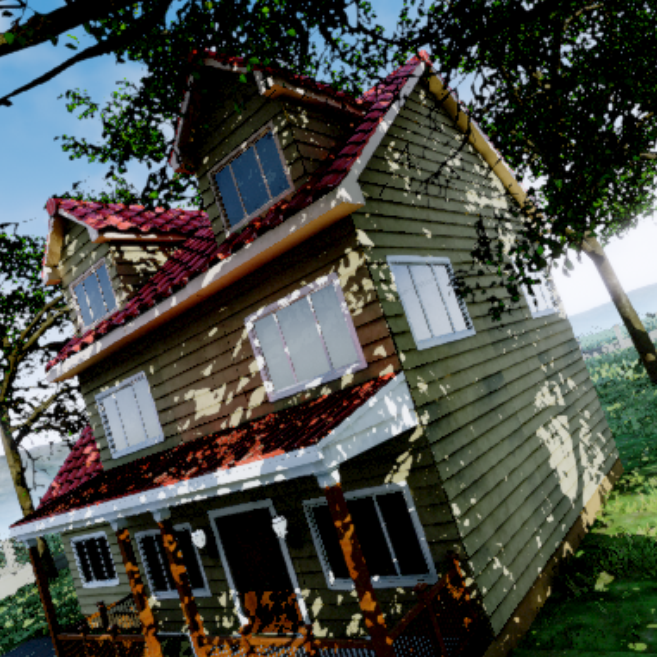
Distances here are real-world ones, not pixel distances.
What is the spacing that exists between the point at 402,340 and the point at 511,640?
163 inches

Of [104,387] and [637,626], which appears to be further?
[104,387]

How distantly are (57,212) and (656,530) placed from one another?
1263 centimetres

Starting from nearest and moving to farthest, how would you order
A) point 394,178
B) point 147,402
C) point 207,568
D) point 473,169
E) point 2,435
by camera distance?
point 394,178
point 207,568
point 147,402
point 473,169
point 2,435

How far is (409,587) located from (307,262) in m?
4.72

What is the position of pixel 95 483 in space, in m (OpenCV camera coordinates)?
(-4.37, 2.93, 10.47)

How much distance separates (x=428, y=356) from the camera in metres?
7.75

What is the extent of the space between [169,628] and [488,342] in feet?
28.0

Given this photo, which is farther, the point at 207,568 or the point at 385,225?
the point at 207,568

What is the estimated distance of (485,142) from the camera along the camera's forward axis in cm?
1206

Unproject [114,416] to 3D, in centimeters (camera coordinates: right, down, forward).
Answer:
(-445, 184, 1164)

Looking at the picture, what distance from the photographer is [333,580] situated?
8304 mm

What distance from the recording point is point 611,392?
25044 millimetres

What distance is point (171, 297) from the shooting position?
9184mm

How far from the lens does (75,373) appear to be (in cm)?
1201

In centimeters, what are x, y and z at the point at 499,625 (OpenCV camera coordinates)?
(218, 377, 687)

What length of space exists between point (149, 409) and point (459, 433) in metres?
6.20

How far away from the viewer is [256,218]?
27.6ft

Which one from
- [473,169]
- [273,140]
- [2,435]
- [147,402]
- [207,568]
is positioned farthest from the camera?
[2,435]

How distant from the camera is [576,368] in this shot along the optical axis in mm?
12660

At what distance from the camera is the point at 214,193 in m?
8.98

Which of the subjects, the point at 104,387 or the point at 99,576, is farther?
the point at 99,576

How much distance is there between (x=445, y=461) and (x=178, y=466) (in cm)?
383
